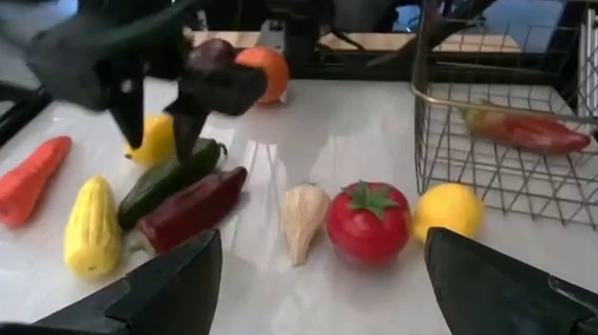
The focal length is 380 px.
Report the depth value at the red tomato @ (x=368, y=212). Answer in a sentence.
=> The distance between the lens and the red tomato @ (x=368, y=212) is 0.290 m.
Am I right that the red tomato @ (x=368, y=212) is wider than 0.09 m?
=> No.
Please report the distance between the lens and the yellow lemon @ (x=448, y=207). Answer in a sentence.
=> The yellow lemon @ (x=448, y=207) is at a depth of 0.313 m.
